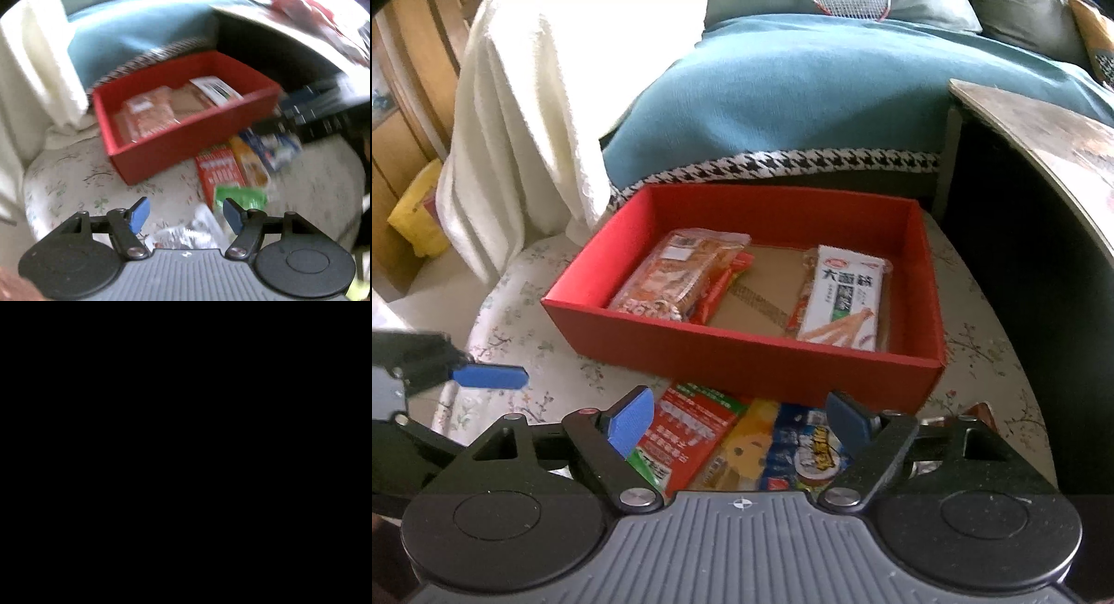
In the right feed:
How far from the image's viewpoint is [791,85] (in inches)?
10.73

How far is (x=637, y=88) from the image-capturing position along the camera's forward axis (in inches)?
13.37

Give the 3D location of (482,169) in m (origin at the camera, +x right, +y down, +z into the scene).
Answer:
(-0.341, -0.191, 0.334)

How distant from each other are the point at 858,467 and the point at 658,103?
0.357m

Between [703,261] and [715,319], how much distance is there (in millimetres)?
50

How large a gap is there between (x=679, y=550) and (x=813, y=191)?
31.0cm

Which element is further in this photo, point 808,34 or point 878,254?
point 808,34

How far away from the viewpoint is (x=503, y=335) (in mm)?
326

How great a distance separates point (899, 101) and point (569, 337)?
14.81 inches

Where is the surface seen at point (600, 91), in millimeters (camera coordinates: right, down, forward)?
(-144, -229, 281)

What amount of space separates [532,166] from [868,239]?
1.269ft

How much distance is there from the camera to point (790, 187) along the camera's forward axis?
322 millimetres

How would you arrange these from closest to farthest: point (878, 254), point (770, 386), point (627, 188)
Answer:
1. point (770, 386)
2. point (878, 254)
3. point (627, 188)

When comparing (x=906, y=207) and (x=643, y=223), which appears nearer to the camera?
(x=906, y=207)

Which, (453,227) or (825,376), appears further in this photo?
(453,227)

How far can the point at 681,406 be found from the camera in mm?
244

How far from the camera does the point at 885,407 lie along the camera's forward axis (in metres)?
0.207

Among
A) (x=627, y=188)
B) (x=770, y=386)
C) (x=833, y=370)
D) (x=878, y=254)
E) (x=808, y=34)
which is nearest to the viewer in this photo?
(x=833, y=370)

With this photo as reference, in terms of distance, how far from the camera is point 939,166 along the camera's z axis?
12.43 inches

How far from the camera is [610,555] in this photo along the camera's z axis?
0.041 meters

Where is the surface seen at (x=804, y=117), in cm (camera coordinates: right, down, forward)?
(6.0, -18.5, 28.4)

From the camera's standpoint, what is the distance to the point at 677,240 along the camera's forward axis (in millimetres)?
327

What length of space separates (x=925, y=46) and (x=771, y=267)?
1.258 feet
